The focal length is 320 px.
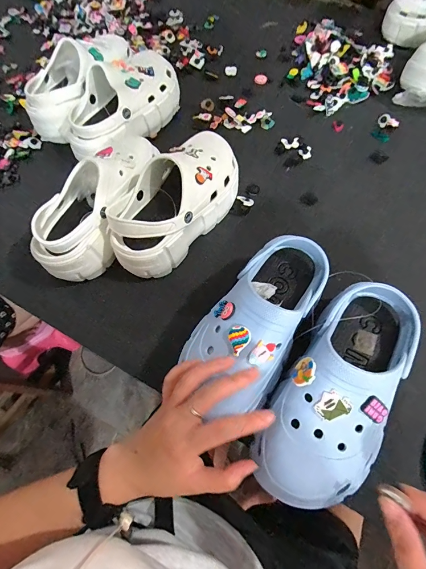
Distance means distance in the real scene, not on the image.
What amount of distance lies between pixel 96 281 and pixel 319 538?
1.647ft

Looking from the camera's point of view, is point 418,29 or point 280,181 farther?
point 418,29

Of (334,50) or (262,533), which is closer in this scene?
(262,533)

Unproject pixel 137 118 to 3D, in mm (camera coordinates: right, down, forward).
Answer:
(-129, -283, 544)

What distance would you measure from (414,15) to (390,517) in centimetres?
88.4

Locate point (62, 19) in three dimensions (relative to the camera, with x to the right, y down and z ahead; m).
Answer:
(-0.374, -0.657, 0.791)

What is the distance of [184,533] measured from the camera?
0.39 metres

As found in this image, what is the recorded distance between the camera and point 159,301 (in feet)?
1.48

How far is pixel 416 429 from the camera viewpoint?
1.196 feet

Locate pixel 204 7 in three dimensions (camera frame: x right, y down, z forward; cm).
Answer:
(-2.3, -70.5, 81.1)

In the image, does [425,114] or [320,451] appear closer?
[320,451]

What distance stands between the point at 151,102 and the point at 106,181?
22.8cm

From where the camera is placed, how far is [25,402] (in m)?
1.01

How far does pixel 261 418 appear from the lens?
0.895 ft

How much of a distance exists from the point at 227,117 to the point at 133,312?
422 millimetres

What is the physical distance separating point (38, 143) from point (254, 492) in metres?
0.72

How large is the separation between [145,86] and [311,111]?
31.4 cm

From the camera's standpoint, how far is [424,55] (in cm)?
56.4

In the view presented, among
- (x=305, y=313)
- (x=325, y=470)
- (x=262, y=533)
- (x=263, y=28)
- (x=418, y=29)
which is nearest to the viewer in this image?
(x=325, y=470)

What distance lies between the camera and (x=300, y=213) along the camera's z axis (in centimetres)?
51.3

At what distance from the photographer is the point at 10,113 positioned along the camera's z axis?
0.66 metres

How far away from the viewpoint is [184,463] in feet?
0.90

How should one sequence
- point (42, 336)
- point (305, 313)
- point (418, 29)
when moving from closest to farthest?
point (305, 313) → point (418, 29) → point (42, 336)
